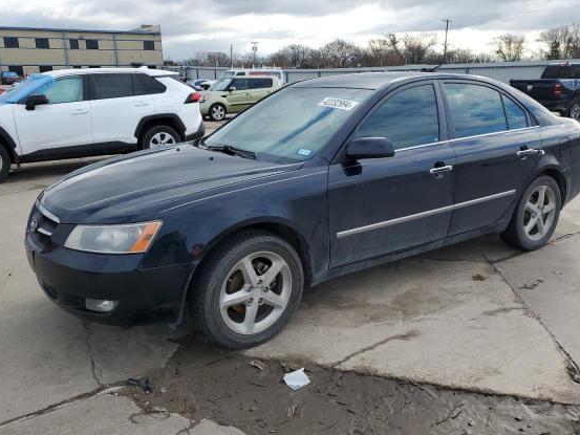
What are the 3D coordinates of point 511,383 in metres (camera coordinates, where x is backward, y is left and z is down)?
(-2.97, -1.22, 0.91)

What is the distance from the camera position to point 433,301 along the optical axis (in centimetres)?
403

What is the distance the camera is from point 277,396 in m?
2.91

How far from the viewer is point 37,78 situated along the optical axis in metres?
8.96

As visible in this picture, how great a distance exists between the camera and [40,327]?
148 inches

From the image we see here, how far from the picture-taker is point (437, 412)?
275cm

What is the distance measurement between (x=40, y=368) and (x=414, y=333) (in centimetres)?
230

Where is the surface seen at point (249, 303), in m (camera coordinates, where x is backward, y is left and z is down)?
(-3.35, 0.25, 0.53)

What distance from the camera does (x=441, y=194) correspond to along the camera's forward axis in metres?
4.10

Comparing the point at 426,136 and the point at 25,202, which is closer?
the point at 426,136

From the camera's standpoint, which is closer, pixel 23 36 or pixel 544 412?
pixel 544 412

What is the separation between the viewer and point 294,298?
352cm

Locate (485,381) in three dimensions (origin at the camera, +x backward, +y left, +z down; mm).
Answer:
(-2997, -1079, 904)

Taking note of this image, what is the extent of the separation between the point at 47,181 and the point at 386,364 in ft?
23.8

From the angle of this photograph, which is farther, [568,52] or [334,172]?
[568,52]

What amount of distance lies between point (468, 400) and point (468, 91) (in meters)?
2.65

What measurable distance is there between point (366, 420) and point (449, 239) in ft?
6.73

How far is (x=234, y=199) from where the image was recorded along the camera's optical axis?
3.17 metres

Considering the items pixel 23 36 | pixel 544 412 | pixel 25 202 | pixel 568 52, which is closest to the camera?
pixel 544 412

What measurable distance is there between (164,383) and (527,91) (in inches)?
652

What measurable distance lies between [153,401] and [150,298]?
1.78 feet

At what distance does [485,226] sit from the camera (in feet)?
15.0

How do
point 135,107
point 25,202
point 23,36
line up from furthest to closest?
1. point 23,36
2. point 135,107
3. point 25,202
